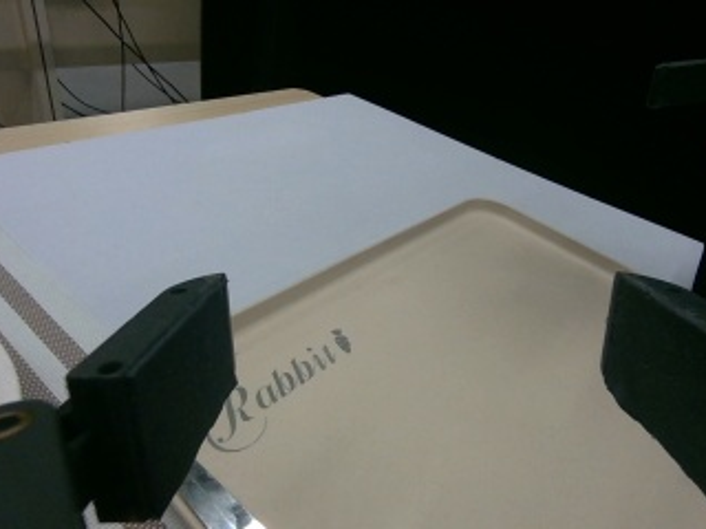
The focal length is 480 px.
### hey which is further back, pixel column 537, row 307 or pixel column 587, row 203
pixel column 587, row 203

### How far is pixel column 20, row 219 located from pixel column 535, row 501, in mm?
about 370 mm

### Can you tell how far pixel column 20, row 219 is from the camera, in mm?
about 344 mm

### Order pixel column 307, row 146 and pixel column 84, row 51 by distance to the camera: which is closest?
pixel column 307, row 146

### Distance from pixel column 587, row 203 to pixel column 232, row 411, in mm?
about 481 mm

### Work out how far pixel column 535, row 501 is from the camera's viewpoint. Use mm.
about 228 mm

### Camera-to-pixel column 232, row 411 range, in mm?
about 241 mm

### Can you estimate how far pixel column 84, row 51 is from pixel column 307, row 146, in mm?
about 1243 mm

